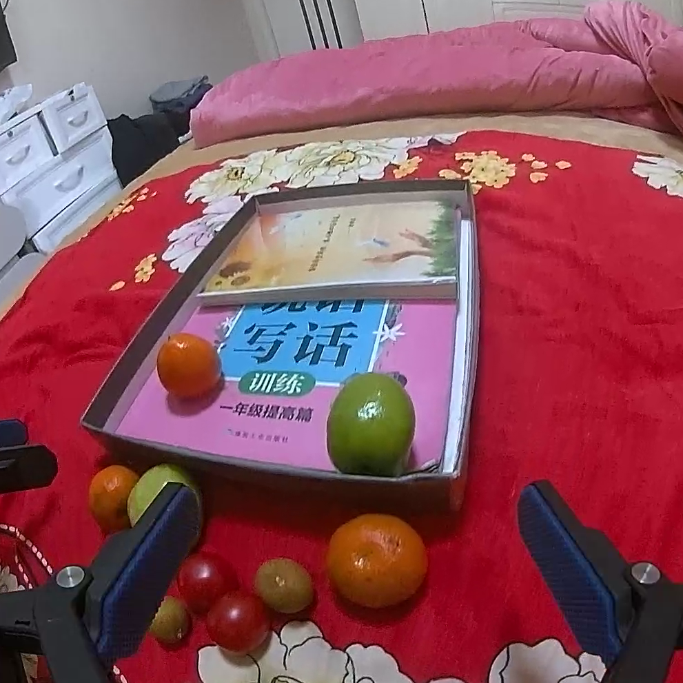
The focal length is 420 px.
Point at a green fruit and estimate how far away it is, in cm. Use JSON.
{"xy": [371, 424], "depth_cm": 17.5}
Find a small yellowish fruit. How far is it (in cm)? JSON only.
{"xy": [169, 619], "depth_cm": 15.8}
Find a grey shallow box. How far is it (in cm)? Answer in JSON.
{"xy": [269, 477], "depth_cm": 18.5}
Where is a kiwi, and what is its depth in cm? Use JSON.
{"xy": [284, 584], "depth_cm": 16.0}
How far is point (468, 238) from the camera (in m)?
0.314
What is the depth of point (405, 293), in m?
0.287
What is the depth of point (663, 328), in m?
0.220
